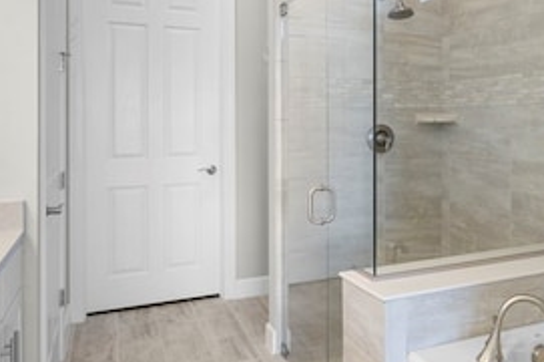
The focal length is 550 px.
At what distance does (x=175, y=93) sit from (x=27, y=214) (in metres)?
1.98

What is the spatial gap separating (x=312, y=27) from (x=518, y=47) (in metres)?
1.00

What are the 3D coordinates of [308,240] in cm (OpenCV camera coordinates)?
(20, 29, 279)

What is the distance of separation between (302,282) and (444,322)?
111 centimetres

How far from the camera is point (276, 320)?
3142mm

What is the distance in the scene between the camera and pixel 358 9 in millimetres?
2263

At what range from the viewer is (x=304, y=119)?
2783 mm

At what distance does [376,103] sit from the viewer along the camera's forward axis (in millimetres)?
2216

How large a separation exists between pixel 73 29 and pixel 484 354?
3077 millimetres

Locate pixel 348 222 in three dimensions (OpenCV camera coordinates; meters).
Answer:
(0.35, 0.18, 2.41)

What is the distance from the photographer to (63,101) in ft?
11.5

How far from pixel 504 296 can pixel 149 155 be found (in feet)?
8.87

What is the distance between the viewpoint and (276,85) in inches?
119

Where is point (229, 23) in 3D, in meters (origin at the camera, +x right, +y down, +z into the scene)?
(-0.25, -1.10, 3.88)

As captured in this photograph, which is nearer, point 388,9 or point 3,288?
point 3,288

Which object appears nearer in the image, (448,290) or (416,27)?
(448,290)

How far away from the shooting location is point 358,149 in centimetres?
234

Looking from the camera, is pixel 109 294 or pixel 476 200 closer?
pixel 476 200

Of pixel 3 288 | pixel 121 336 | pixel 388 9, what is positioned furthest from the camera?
pixel 121 336

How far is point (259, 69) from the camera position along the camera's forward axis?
3.95 metres

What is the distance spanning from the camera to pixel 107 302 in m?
4.01

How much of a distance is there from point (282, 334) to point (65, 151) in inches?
66.7

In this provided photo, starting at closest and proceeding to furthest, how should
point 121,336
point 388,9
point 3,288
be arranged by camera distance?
1. point 3,288
2. point 388,9
3. point 121,336
